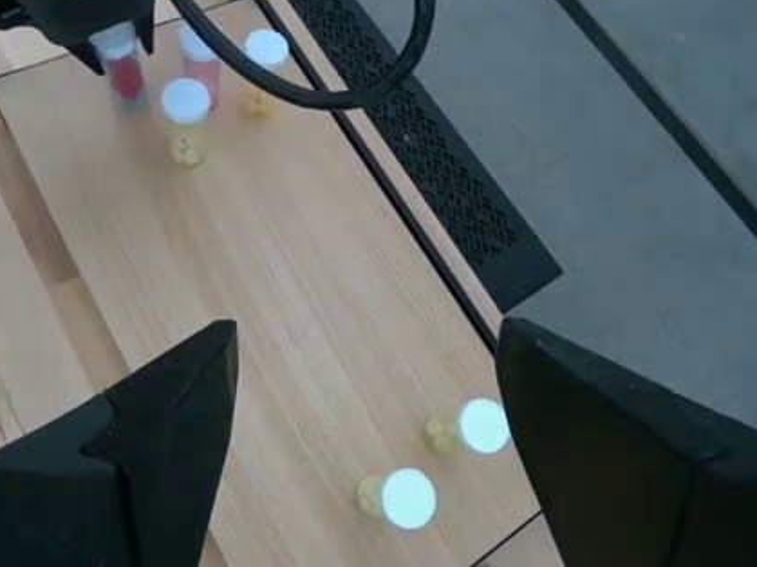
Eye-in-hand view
From the camera's view, which side of the gripper, left or right, is the same side the white cap at [186, 100] is on?
Answer:
left
If a rail moved the gripper sideways until it reached the white cap at [186, 100], would it carry the gripper left or right in the camera image?
Answer:
left
